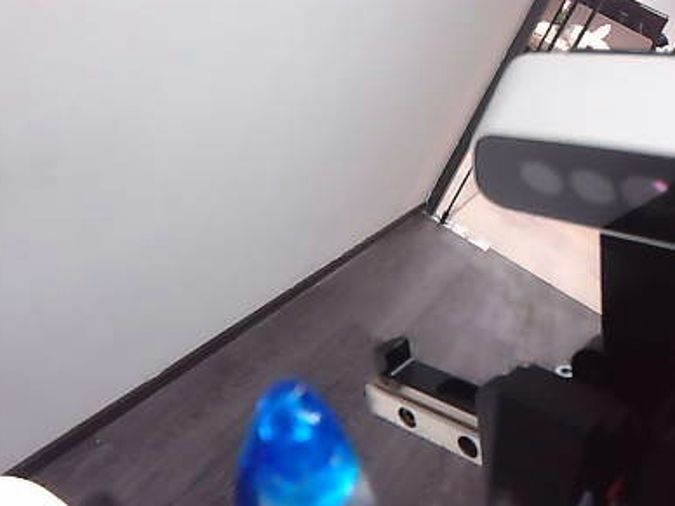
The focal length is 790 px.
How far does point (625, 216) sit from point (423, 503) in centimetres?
202.6

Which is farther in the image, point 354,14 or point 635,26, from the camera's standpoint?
point 635,26

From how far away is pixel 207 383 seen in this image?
204.6cm

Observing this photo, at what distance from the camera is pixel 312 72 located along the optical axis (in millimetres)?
1596

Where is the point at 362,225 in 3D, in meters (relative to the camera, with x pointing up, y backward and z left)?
(0.095, -2.698, -0.086)

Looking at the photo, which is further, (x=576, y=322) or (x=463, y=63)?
(x=576, y=322)

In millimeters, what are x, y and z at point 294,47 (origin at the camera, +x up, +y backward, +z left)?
(385, -1467, 80)

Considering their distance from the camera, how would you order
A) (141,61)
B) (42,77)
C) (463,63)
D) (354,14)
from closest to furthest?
(42,77) → (141,61) → (354,14) → (463,63)

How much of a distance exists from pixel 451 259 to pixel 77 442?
2.023m

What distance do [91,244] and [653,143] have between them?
1238 mm

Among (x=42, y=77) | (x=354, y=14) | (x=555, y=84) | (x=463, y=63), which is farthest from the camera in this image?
(x=463, y=63)

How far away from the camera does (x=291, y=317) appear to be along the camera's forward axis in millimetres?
2473

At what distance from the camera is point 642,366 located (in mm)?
161

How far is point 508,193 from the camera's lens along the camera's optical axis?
0.136m

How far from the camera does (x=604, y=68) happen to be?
0.121 m

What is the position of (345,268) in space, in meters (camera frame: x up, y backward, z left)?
(-0.057, -2.904, -0.029)

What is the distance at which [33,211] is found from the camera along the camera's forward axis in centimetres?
108.8

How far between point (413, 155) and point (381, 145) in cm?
43.4

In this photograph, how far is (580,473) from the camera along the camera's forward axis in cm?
15.1

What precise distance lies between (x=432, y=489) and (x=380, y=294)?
88.9 cm

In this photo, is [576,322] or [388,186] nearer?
[388,186]

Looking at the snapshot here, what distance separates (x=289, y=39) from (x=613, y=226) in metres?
1.366

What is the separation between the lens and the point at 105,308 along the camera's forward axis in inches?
56.61
